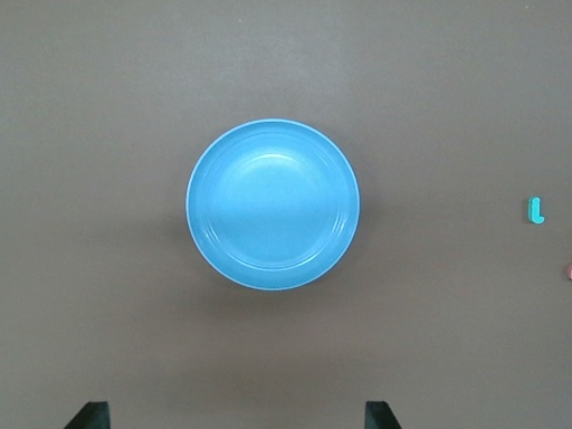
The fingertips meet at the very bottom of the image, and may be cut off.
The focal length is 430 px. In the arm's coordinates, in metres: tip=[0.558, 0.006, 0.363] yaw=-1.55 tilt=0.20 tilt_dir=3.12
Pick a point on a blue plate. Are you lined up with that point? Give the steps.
Blue plate: at (274, 197)
Going straight down, the gripper lands at: (259, 213)
Error right in the image: about 0.017 m
Error up in the image: about 0.020 m
Image right, in the arm's axes = (cos(yaw), sin(yaw)) = (cos(-1.55), sin(-1.55)) = (0.021, -1.000)
Image up, in the arm's axes = (-sin(yaw), cos(yaw)) = (1.000, 0.021)
Move = error right * image right + error up * image up = 0.017 * (0.021, -1.000) + 0.020 * (1.000, 0.021) = (0.020, -0.017) m
New position = tip + move = (0.558, 0.006) + (0.020, -0.017) = (0.578, -0.011) m
Length of the move = sqrt(0.020^2 + (-0.017)^2) = 0.026 m
Lined up (within 0.02 m)? 0.026 >= 0.02, so no
